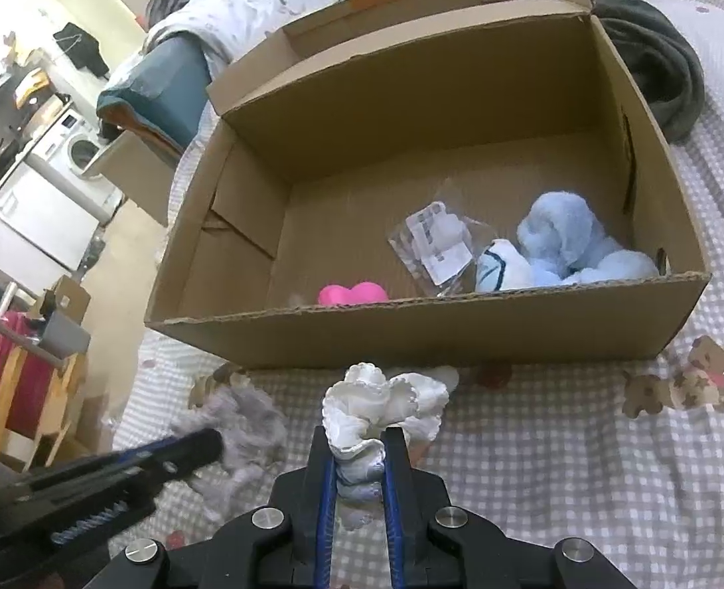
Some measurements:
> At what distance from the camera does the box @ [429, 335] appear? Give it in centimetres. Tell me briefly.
The box @ [429, 335] is at a depth of 18 centimetres.
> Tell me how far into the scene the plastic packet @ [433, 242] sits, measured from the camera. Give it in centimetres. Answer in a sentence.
The camera sees the plastic packet @ [433, 242] at a depth of 26 centimetres.
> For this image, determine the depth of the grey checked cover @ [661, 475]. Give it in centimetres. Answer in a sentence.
In camera coordinates, the grey checked cover @ [661, 475] has a depth of 13 centimetres.
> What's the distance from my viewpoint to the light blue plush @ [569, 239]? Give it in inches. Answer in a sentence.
Along the camera's viewing axis, the light blue plush @ [569, 239] is 8 inches out.
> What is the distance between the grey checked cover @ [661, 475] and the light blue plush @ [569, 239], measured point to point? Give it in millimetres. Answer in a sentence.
The straight-line distance between the grey checked cover @ [661, 475] and the light blue plush @ [569, 239] is 126 millimetres.
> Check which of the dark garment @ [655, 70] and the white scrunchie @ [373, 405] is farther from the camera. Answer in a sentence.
When the dark garment @ [655, 70] and the white scrunchie @ [373, 405] are compared by camera distance, the farther is the dark garment.
